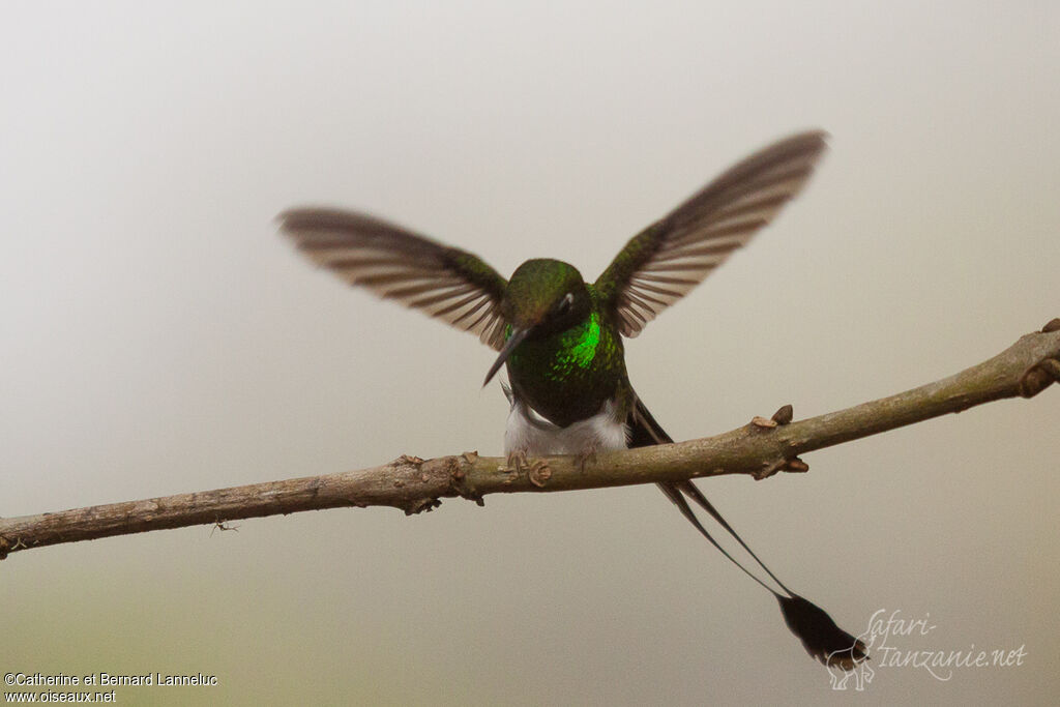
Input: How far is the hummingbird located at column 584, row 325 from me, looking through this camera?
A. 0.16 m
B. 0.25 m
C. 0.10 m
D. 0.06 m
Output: B
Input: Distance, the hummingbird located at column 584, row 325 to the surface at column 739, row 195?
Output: 0.04 m
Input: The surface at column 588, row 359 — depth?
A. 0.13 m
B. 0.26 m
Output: B
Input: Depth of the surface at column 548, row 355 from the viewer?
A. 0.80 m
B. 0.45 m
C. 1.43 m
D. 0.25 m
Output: D
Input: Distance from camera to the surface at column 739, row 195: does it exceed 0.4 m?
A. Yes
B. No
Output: B
